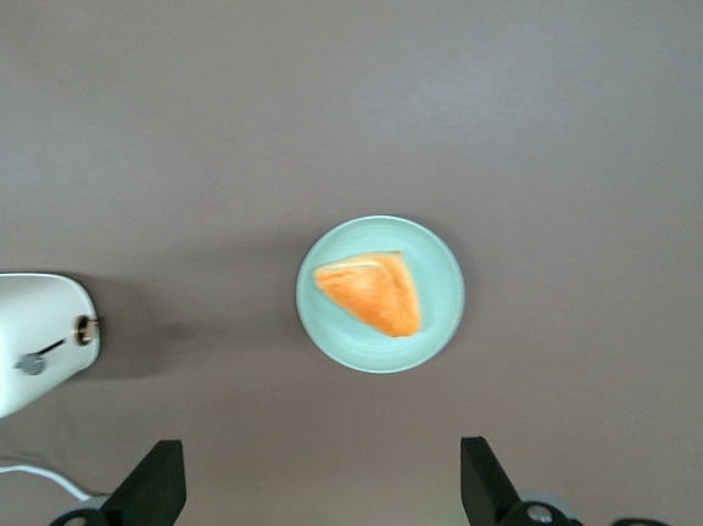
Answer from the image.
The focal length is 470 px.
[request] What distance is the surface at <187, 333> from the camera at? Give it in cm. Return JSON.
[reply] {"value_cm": 62.8}
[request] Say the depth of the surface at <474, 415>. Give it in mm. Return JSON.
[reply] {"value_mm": 624}
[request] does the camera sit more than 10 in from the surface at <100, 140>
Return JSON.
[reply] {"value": true}
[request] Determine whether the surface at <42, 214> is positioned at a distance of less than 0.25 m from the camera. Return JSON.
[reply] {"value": false}
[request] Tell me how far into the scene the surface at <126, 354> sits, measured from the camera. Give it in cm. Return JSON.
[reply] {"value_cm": 64.1}
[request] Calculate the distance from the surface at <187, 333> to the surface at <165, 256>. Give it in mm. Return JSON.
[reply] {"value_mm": 106}
